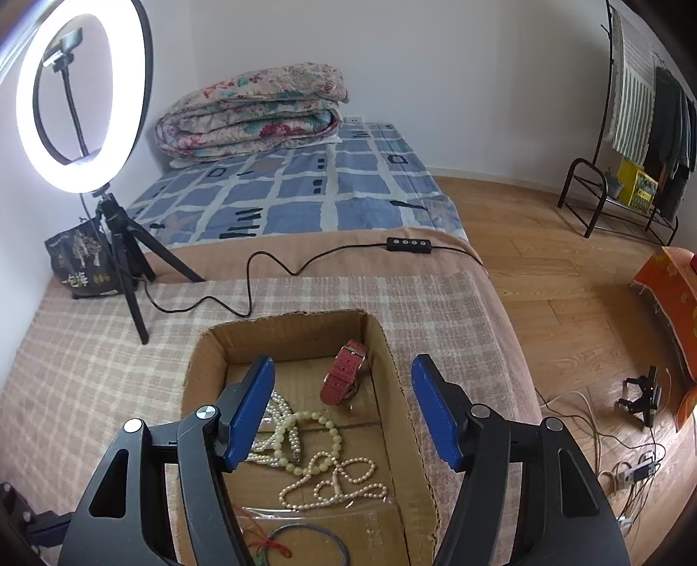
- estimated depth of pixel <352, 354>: 21 cm
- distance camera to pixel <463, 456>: 6 cm
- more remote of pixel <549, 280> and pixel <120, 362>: pixel <549, 280>
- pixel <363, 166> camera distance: 70 cm
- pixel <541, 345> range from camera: 61 cm
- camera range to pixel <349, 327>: 25 cm
